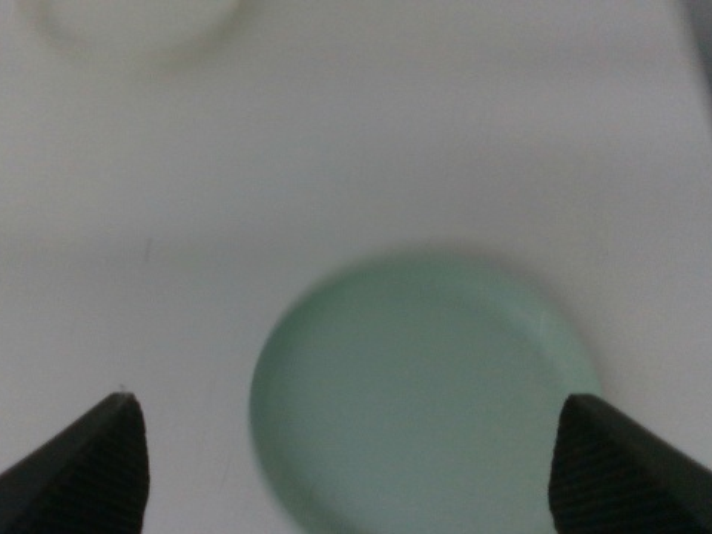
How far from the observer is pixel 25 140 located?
0.455 m

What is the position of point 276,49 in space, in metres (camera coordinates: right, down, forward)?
(-0.060, -0.163, 0.502)

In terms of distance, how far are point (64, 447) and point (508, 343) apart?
31.2 cm

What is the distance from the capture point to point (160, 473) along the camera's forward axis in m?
0.351

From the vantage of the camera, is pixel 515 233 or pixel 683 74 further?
pixel 683 74

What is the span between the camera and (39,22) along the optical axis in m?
0.504

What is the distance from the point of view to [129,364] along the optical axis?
0.381m

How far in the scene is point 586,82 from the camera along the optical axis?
483mm

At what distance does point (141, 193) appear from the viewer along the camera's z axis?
17.29 inches

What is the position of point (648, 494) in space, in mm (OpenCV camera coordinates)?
(38, 30, 90)

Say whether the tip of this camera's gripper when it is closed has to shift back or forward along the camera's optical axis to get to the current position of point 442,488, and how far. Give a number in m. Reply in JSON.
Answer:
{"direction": "forward", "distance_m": 0.224}

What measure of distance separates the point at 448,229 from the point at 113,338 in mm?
215

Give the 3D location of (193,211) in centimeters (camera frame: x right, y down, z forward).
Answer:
(-10.6, -3.6, 43.3)

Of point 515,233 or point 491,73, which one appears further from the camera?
point 491,73

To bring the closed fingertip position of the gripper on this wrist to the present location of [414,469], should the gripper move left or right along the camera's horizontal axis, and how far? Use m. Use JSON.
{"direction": "right", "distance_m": 0.031}

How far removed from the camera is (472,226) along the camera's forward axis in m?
0.427

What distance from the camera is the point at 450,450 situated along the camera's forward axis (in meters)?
0.351

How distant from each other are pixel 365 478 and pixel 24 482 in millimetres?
278

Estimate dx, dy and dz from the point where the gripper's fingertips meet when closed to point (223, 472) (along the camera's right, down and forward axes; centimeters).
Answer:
(-6.9, 7.7, 23.3)

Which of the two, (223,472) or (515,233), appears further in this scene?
(515,233)

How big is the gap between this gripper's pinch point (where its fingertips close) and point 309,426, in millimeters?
243

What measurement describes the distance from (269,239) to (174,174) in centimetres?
8.6

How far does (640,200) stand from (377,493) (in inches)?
9.71

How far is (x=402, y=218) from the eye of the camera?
430 millimetres

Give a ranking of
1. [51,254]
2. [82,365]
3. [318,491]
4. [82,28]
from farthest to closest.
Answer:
[82,28] > [51,254] > [82,365] > [318,491]

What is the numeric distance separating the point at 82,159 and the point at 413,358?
0.263m

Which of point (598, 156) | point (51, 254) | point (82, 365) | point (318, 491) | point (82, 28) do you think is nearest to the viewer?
point (318, 491)
